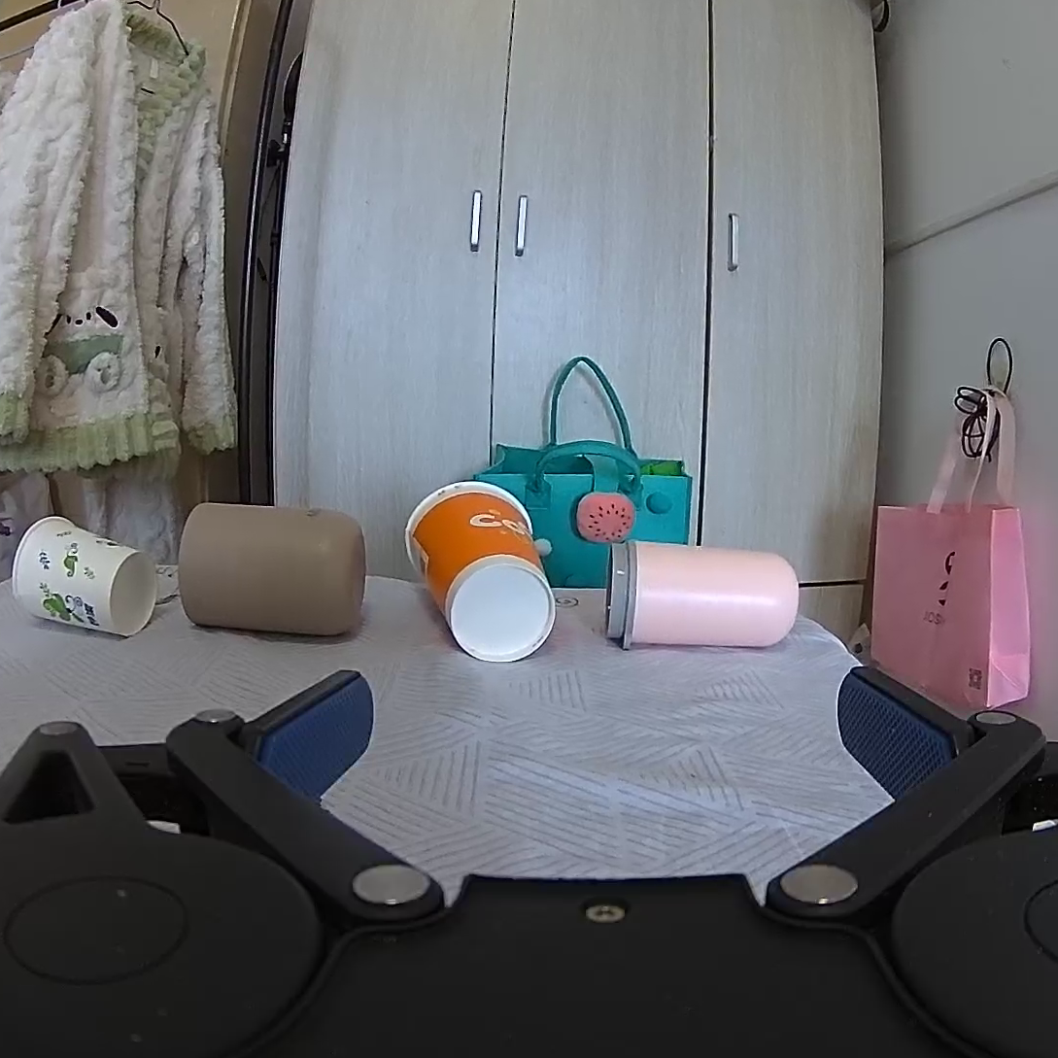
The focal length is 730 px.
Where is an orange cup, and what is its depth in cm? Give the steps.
Position in the image: (466, 538)
Opposite edges: (431, 589), (539, 553)
Size in pixels = sqrt((539 - 431)^2 + (589 - 553)^2) = 114 px
Actual size ≈ 6.6 cm
Distance from the camera = focal length * actual size / size in pixels = 730 * 6.6 / 114 = 42.3 cm
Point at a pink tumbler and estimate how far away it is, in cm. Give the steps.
Position in the image: (671, 596)
Opposite edges: (607, 594), (798, 594)
Size in pixels = 798 - 607 = 191 px
Actual size ≈ 11.5 cm
Distance from the camera = focal length * actual size / size in pixels = 730 * 11.5 / 191 = 44.0 cm
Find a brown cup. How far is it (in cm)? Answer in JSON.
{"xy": [266, 569], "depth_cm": 37.5}
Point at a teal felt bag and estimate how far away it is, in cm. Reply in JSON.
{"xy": [585, 494], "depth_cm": 94.7}
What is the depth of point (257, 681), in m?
0.331
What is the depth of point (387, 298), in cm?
106.2
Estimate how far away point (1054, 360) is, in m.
0.802
